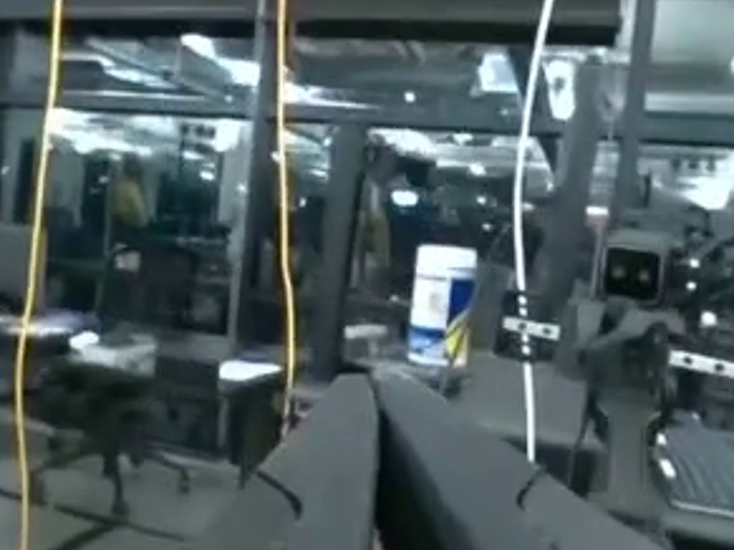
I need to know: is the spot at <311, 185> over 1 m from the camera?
Yes.

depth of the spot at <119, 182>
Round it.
3.6 m.

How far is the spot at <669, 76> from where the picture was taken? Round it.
3.5 m.

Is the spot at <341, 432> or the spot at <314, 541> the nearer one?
The spot at <314, 541>.

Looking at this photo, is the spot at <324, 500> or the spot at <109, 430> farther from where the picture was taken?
The spot at <109, 430>.

